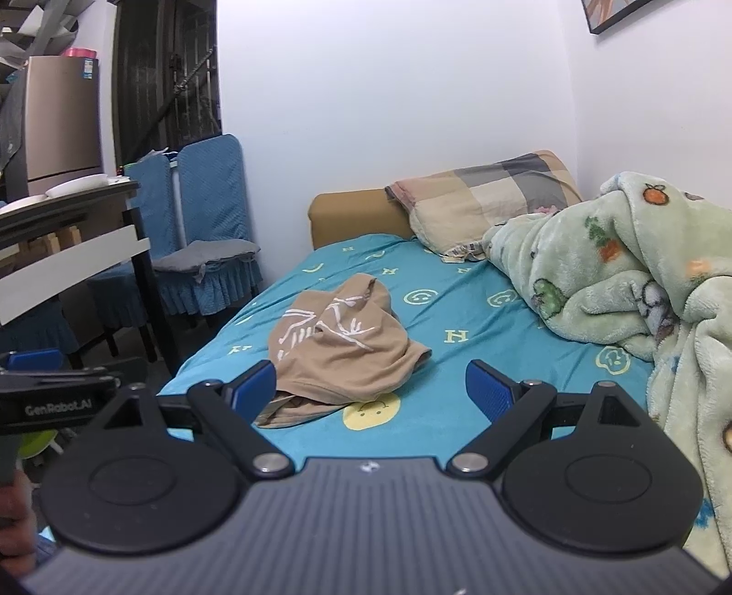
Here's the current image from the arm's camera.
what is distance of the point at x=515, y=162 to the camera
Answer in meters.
1.085 m
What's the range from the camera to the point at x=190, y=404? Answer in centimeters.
7.9 cm
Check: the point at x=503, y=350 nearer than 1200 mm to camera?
yes
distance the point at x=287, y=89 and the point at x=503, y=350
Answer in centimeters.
130.5 cm
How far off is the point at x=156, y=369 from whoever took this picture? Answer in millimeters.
1234 mm
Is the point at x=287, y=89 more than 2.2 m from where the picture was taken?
no
